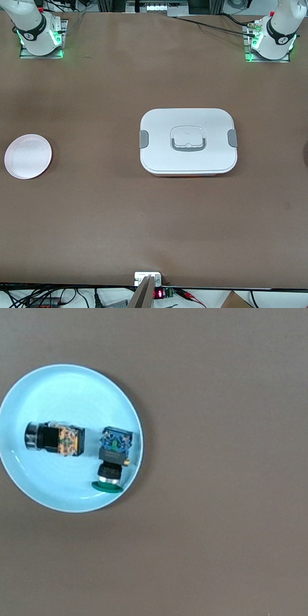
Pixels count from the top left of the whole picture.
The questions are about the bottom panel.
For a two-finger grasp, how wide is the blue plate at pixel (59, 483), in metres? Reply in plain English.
Edge to edge, the blue plate at pixel (59, 483) spans 0.184 metres.
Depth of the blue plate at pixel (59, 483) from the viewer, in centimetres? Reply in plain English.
Seen from the camera, the blue plate at pixel (59, 483) lies at a depth of 55.0 centimetres.
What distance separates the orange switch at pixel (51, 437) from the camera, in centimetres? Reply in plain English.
The camera sees the orange switch at pixel (51, 437) at a depth of 50.6 centimetres.
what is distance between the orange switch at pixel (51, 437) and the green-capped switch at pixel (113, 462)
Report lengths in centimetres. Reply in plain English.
Straight-line distance, the orange switch at pixel (51, 437) to the green-capped switch at pixel (113, 462): 7.9 centimetres.
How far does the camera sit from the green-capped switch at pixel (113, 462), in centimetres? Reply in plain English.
In camera coordinates, the green-capped switch at pixel (113, 462) has a depth of 51.3 centimetres.
